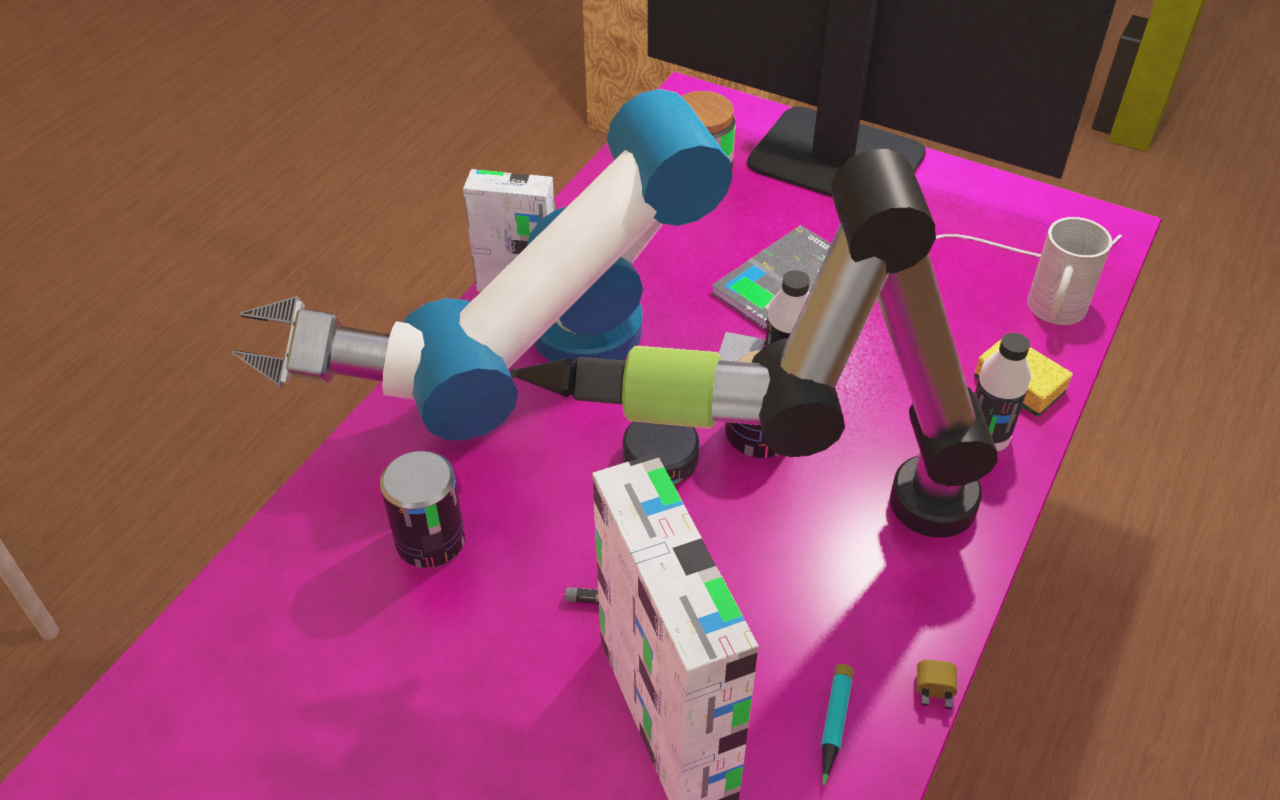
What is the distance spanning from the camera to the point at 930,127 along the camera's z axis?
164.6cm

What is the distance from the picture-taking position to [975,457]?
4.021 feet

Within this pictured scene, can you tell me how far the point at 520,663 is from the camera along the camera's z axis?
1.214m

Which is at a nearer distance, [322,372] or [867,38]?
[322,372]

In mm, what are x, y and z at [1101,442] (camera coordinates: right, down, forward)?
(868, 80, 2319)

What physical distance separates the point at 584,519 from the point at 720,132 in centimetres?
58.8

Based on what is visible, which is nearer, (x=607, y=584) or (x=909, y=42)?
(x=607, y=584)

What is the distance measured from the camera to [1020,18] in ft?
4.868

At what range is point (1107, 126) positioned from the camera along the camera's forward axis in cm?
296.0

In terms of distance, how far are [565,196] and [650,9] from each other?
0.297 meters

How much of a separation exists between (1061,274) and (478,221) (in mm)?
703

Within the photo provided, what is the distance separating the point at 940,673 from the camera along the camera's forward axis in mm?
1176

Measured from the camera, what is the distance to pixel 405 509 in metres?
1.212

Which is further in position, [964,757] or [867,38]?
[964,757]

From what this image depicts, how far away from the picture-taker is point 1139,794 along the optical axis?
6.077ft

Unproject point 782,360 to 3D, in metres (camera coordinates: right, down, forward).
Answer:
(0.123, -0.034, 1.063)

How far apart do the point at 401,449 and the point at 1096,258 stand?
841 mm
